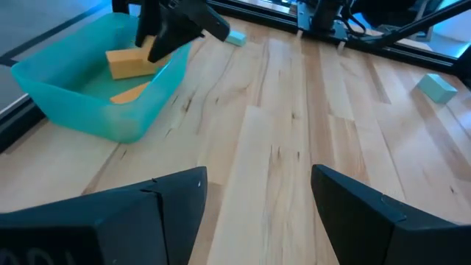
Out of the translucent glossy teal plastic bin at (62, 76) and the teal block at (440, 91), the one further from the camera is the teal block.
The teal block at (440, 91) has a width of 4.5 cm.
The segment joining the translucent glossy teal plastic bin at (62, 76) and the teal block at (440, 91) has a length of 64.4 cm.
